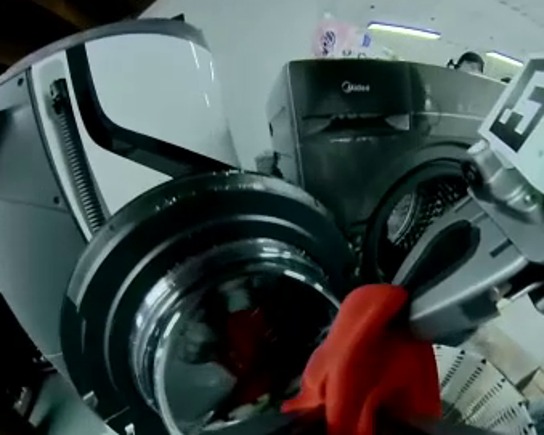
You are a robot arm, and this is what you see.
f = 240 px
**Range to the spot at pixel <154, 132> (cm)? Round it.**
~49 cm

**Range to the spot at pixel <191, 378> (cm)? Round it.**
~22 cm

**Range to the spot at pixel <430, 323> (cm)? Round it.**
~11 cm

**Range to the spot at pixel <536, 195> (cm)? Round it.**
~7 cm

